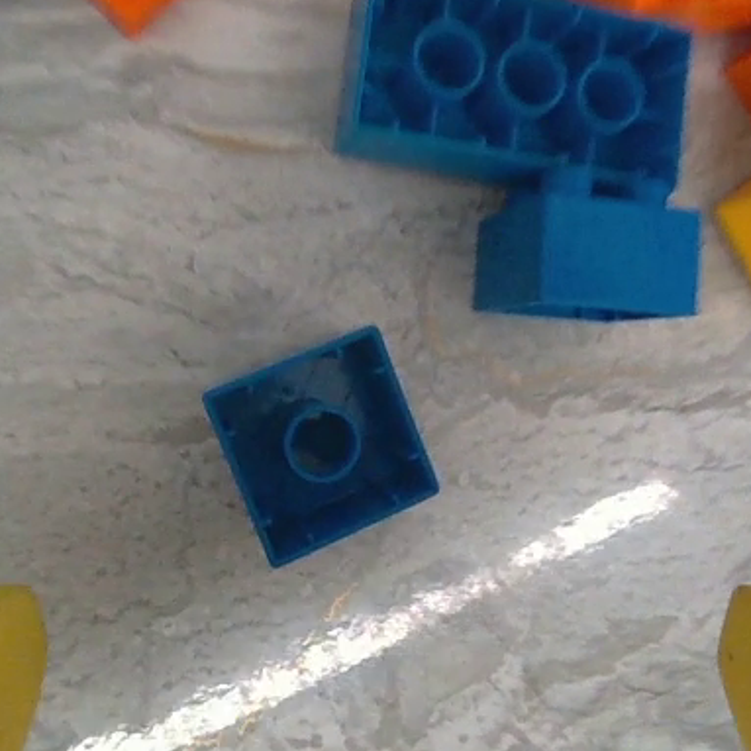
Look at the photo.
How far ahead, along the approach direction, is the small blue brick at (563, 251) from the gripper fingers, in millimetres?
I'd say 57 millimeters.
In the gripper frame, what is the left/right and up/down move toward the small blue brick at (563, 251), in millimetres?
Approximately 31 millimeters to the right and 29 millimeters up.
